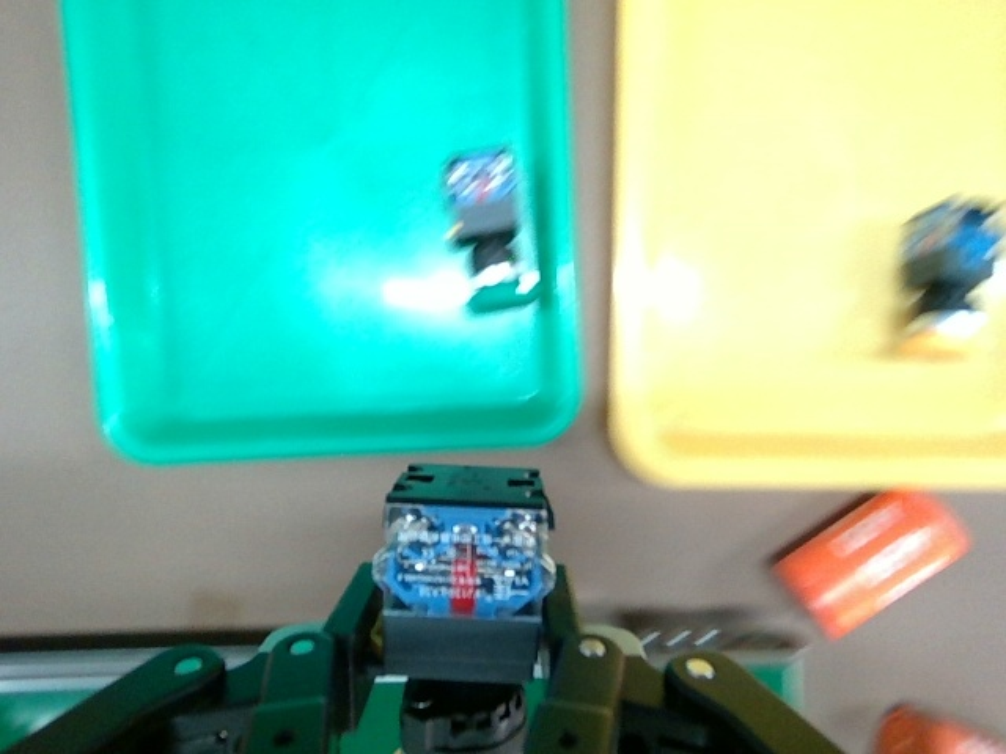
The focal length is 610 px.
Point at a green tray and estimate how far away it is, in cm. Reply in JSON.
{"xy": [277, 283], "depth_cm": 33.3}
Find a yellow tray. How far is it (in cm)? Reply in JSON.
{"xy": [788, 129], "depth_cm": 33.3}
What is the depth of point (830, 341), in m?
0.34
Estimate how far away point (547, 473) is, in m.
0.34
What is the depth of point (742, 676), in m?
0.11
